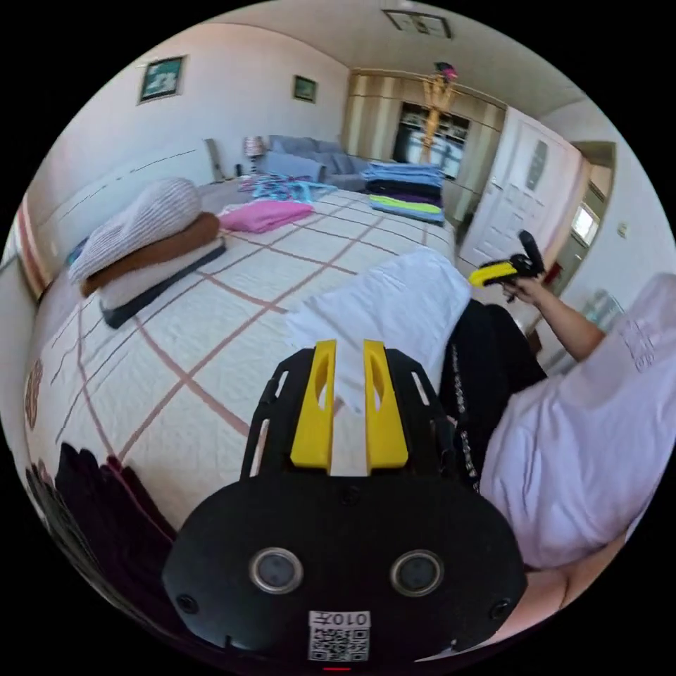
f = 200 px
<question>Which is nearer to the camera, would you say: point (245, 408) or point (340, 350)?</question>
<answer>Point (245, 408).</answer>
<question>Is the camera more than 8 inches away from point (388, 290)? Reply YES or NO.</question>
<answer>YES.</answer>
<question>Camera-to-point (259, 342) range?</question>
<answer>Approximately 11.1 inches.</answer>
